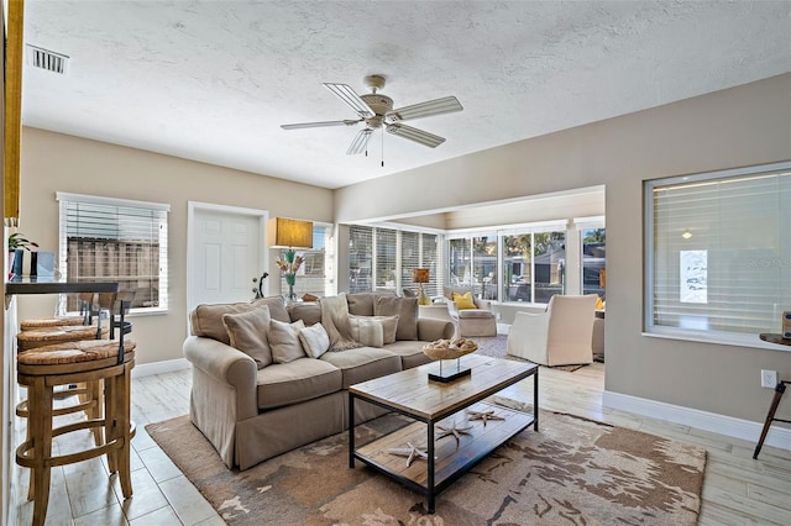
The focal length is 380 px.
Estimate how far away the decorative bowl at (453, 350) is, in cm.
248.9
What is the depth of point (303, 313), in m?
3.527
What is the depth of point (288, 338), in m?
2.998
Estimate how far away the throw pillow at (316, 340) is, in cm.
317.8
